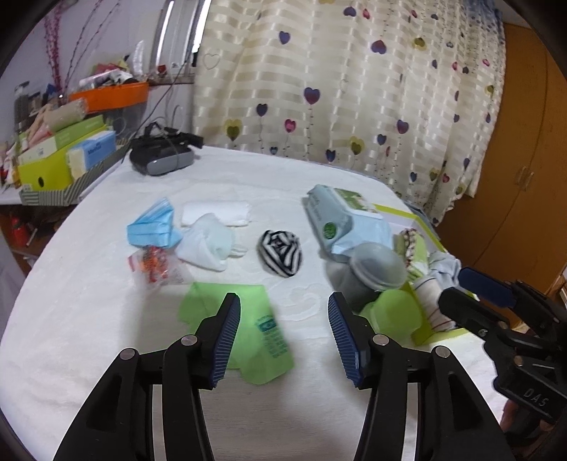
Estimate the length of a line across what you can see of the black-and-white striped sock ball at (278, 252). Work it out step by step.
Real size ≈ 5.7 cm
Opposite edges: (272, 274), (286, 230)
Size in the image = √((286 - 272)² + (274 - 230)²) = 46 px
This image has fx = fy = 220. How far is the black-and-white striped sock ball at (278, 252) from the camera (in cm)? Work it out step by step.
Depth = focal length × real size / size in the image = 220 × 5.7 / 46 = 27.3 cm
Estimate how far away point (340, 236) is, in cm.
27.9
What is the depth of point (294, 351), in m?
0.186
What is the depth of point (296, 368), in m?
0.173
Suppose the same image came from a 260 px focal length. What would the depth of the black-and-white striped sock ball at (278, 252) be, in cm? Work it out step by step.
Depth = focal length × real size / size in the image = 260 × 5.7 / 46 = 32.2 cm
